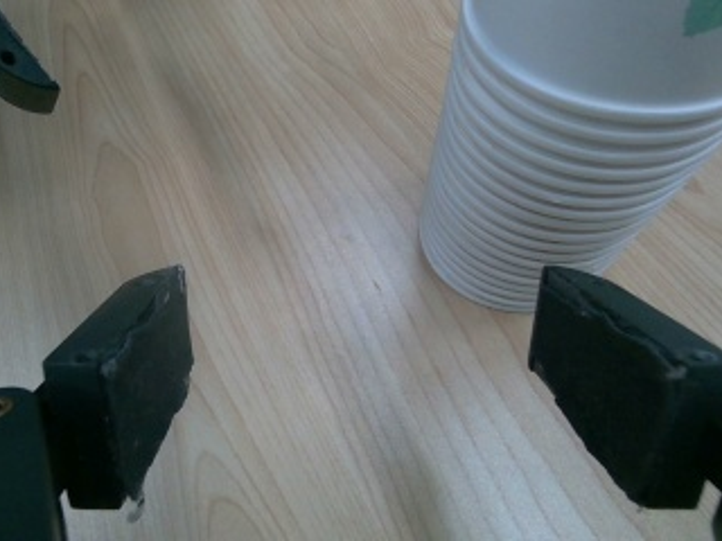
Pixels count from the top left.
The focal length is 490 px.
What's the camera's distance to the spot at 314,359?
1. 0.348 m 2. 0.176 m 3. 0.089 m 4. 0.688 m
2.
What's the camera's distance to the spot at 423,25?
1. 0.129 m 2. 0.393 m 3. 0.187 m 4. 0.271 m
4.
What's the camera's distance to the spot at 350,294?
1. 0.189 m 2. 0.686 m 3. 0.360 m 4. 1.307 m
1.
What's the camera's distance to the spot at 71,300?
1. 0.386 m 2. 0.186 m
2.
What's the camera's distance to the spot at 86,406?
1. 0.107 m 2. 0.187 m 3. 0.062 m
3.
